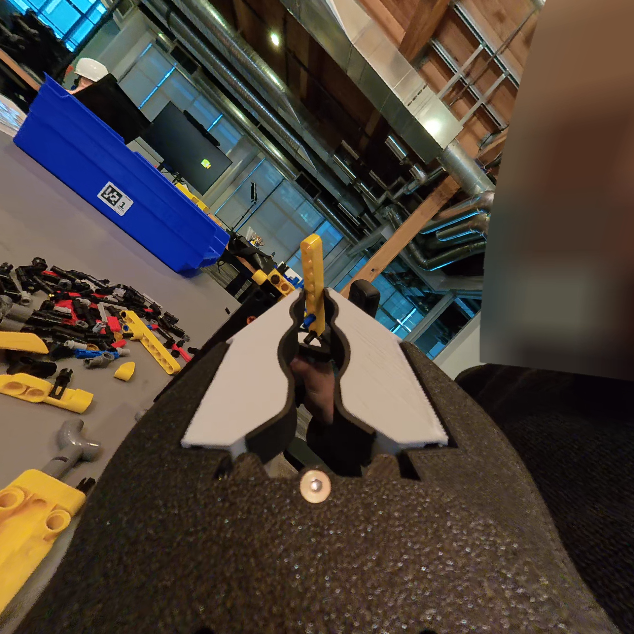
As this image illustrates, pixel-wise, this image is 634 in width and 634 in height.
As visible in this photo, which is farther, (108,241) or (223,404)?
(108,241)

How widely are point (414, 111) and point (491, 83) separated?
0.884m

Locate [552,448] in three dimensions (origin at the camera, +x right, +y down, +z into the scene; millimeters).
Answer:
(204, 113, 230)

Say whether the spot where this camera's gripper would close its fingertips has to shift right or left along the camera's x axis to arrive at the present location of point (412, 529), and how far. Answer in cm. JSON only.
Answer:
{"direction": "right", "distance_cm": 1.7}

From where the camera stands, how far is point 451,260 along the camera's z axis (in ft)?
11.874

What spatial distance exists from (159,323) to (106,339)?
79mm

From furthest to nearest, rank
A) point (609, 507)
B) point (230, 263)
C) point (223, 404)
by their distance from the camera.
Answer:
point (230, 263)
point (609, 507)
point (223, 404)

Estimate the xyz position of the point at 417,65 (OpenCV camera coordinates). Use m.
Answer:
(1.019, -2.559, 2.704)

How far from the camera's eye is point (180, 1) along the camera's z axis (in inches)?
157.55

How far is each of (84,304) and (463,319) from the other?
5.486 meters

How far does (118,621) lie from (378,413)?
58 millimetres

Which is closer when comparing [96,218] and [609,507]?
[609,507]

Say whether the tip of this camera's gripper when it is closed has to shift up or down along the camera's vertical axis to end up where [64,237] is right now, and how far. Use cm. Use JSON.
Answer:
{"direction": "up", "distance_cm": 6.4}

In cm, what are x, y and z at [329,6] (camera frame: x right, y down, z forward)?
(9.4, -242.1, 207.6)

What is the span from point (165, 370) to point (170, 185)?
35.4 centimetres

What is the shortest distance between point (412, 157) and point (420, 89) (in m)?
0.681

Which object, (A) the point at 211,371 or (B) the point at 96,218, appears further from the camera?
(B) the point at 96,218

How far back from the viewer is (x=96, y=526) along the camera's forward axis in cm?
5.0

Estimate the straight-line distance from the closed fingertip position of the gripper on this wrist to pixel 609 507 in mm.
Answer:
251

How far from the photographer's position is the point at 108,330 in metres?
0.193

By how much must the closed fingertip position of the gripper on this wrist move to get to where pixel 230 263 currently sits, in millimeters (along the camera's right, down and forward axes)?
(-555, -334, 1564)

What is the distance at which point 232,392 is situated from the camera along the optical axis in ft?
0.249

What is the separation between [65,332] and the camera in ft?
0.533

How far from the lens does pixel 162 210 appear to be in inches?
16.34

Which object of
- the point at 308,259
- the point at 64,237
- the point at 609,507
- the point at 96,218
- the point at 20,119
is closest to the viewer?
the point at 308,259

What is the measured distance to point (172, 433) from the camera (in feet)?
0.214

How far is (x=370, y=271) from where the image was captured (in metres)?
2.950
